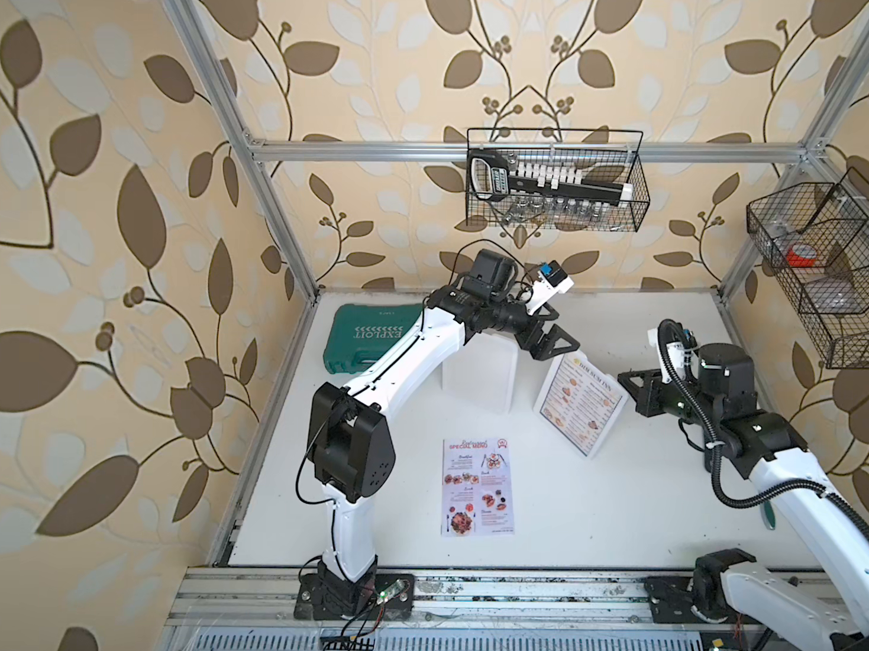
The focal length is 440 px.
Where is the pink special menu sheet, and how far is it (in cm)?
(477, 488), 88.1 cm
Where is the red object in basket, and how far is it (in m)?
(800, 255), 0.819 m
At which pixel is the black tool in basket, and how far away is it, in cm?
(491, 174), 86.1 cm
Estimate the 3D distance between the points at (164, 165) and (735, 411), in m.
0.96
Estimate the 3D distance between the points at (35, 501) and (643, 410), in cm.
80.8
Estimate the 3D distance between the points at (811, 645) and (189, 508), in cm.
96.0
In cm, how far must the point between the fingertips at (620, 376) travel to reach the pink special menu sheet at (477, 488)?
36.6
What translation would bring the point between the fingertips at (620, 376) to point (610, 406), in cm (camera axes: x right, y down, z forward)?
-0.8, 6.0, 3.6
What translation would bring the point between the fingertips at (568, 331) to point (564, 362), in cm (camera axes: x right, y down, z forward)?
0.5, 6.0, 6.7
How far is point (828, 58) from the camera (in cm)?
80.8
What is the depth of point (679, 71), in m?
0.82
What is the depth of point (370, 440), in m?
0.48
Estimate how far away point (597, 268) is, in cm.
119.4
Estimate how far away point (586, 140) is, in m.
0.92
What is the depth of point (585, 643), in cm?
71.1
